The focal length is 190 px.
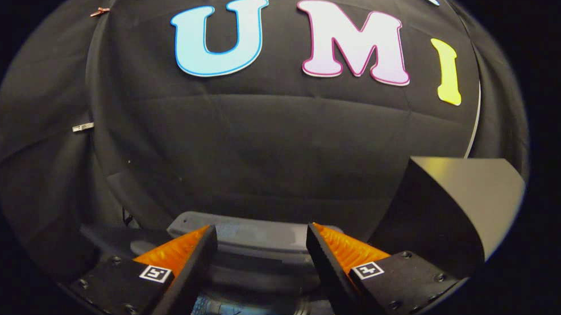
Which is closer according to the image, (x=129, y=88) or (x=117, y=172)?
(x=129, y=88)

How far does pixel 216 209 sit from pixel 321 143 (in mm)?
480

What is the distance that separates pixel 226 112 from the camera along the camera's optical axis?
1.658 ft

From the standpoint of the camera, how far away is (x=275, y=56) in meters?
0.437

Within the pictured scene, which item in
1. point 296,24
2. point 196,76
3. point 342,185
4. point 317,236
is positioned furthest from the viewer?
point 342,185

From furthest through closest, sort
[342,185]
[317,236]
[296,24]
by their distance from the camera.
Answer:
[342,185]
[296,24]
[317,236]

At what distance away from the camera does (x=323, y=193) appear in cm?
60.5

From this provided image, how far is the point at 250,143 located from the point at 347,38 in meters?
0.467

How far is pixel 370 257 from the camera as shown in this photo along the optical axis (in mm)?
87

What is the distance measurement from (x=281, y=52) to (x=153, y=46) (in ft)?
1.450

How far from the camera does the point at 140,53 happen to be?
0.411 meters

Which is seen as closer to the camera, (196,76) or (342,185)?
(196,76)

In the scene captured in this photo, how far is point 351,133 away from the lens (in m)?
0.514

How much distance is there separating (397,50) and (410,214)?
1.786 ft

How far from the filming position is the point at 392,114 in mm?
480

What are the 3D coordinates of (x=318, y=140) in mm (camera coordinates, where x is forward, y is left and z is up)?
(529, -111, 56)

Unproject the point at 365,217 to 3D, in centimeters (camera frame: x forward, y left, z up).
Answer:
(64.4, -33.7, -26.7)

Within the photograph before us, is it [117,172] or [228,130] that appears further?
[117,172]

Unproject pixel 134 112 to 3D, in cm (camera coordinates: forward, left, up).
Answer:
(50.6, 52.5, 18.8)

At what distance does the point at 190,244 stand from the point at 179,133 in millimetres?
531

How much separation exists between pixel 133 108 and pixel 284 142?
1.862 ft

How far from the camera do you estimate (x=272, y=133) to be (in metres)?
0.526

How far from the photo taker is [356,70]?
1.438ft
